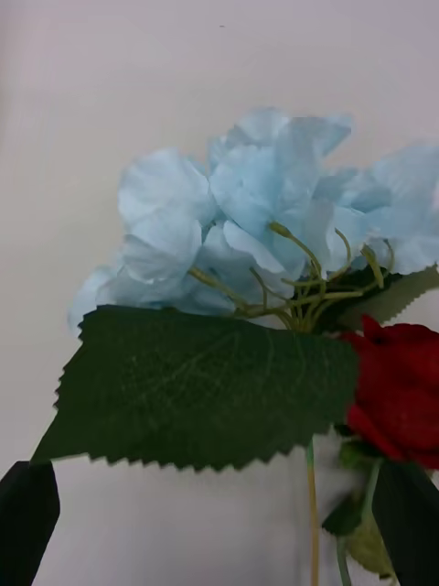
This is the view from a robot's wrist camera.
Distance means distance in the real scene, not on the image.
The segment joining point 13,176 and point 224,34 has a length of 0.15 m.
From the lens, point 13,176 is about 0.19 m away.
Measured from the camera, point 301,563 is 0.21 m away.
